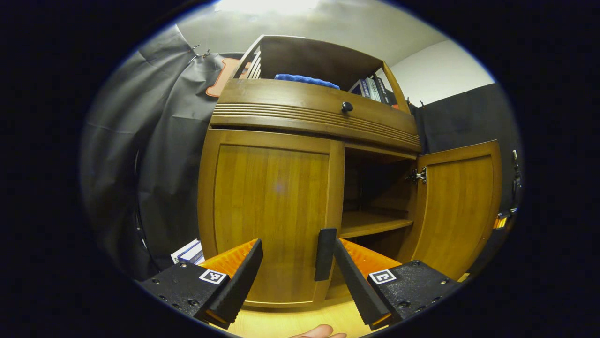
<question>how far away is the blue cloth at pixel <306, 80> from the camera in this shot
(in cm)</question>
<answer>31.4</answer>
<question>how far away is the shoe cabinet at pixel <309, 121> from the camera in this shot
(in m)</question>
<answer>0.271</answer>
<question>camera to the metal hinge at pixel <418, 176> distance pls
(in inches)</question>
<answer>12.7</answer>
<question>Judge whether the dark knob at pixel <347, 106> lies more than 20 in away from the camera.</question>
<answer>No</answer>
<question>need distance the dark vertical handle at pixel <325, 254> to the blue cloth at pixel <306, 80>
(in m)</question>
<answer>0.438</answer>
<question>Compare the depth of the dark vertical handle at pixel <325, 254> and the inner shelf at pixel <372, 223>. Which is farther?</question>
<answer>inner shelf</answer>
